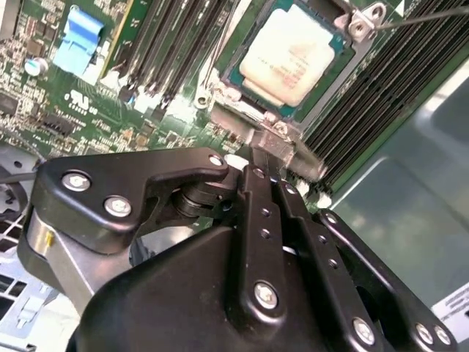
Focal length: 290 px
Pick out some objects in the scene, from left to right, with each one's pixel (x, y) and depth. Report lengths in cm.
green circuit board: [102, 123]; 18.8 cm
black memory slot: [147, 28]; 15.6 cm
black memory slot: [160, 70]; 16.8 cm
black memory slot: [161, 31]; 15.7 cm
black memory slot: [201, 42]; 16.2 cm
black memory slot: [341, 111]; 18.3 cm
black memory slot: [393, 72]; 17.0 cm
black memory slot: [455, 34]; 16.1 cm

